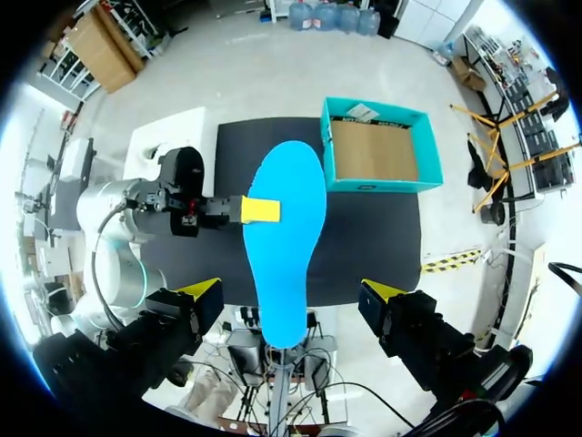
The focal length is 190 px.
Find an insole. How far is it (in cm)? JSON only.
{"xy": [289, 173], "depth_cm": 21.3}
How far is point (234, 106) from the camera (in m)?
1.516
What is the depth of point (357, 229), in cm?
64.9
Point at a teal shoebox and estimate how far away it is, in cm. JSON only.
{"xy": [378, 145], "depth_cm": 66.3}
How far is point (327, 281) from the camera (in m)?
0.640
